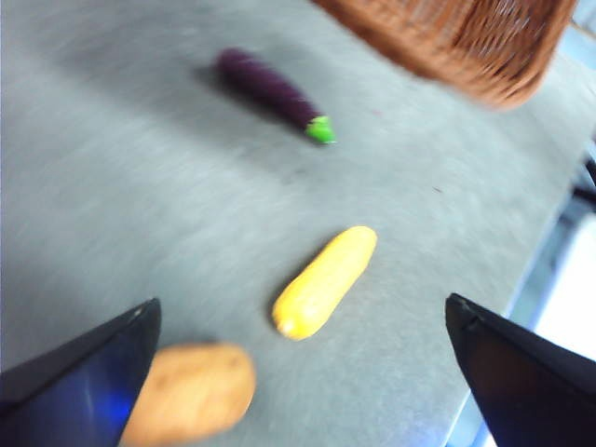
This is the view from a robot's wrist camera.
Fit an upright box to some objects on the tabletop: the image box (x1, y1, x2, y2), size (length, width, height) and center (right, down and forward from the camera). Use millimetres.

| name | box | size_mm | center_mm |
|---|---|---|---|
| yellow squash | [272, 226, 377, 340] | [131, 40, 39] | [27, 50, 372] |

